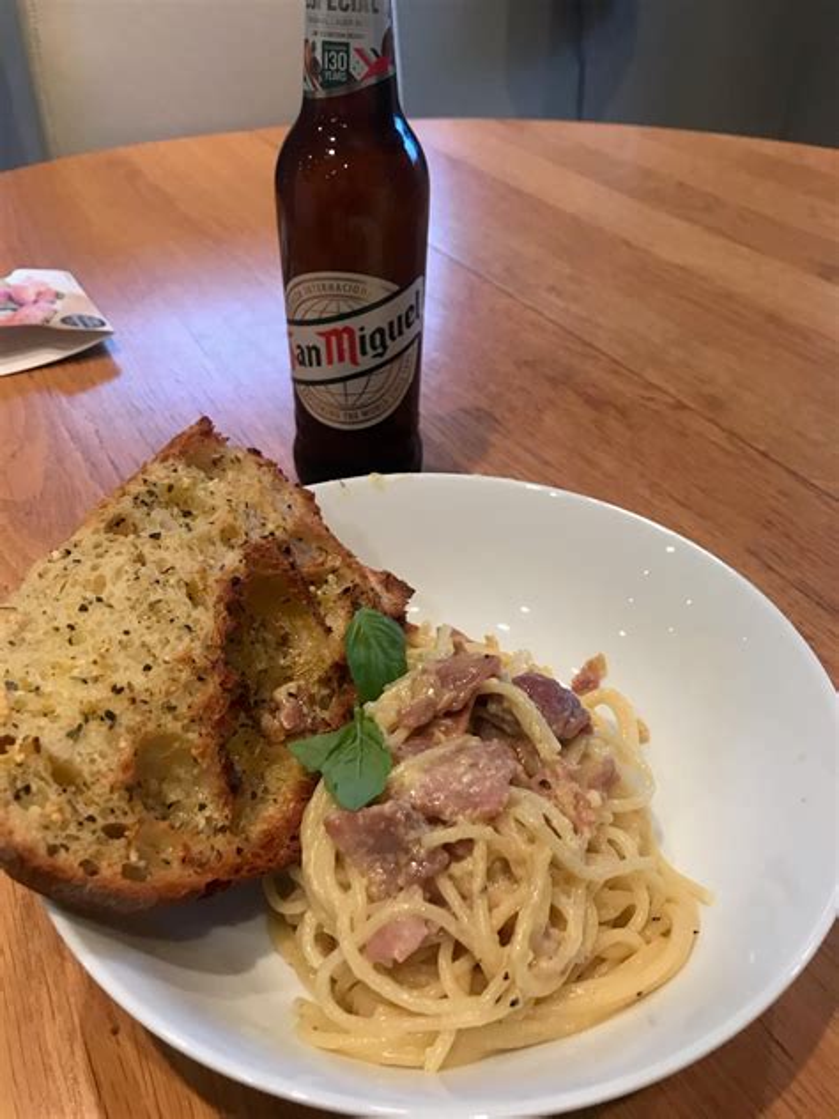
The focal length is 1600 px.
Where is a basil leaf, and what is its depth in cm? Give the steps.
Location: (374, 652)
Endpoints: (374, 611), (376, 698)
Apparent span = √((376 − 374)² + (698 − 611)²) = 87 px
Physical span ≈ 2.9 cm
Distance from the camera = focal length × physical span ÷ apparent span = 1600 × 2.9 ÷ 87 = 53.3 cm
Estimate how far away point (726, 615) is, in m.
0.572
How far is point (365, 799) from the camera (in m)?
0.493
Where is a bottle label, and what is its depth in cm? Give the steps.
Location: (353, 346)
Endpoints: (353, 273), (353, 429)
Apparent span = 429 − 273 = 156 px
Physical span ≈ 6.3 cm
Distance from the camera = focal length × physical span ÷ apparent span = 1600 × 6.3 ÷ 156 = 64.6 cm
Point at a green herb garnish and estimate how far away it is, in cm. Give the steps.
Location: (363, 735)
Endpoints: (340, 804), (383, 615)
Apparent span = √((383 − 340)² + (804 − 615)²) = 194 px
Physical span ≈ 6.2 cm
Distance from the camera = focal length × physical span ÷ apparent span = 1600 × 6.2 ÷ 194 = 51.1 cm
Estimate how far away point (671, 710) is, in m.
0.580
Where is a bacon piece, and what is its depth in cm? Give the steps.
Location: (386, 845)
Endpoints: (328, 817), (439, 872)
Apparent span = √((439 − 328)² + (872 − 817)²) = 124 px
Physical span ≈ 3.9 cm
Distance from the camera = focal length × physical span ÷ apparent span = 1600 × 3.9 ÷ 124 = 50.3 cm
